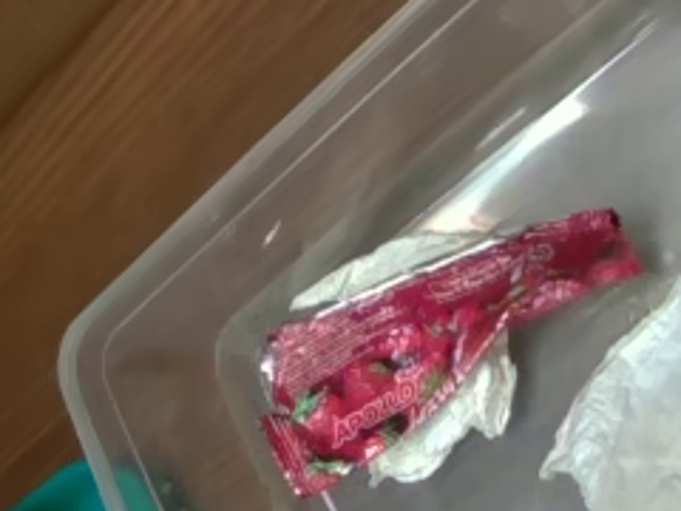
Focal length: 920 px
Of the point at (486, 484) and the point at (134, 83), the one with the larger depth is the point at (134, 83).
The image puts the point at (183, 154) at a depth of 16.9 inches.
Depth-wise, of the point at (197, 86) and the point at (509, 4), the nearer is the point at (509, 4).
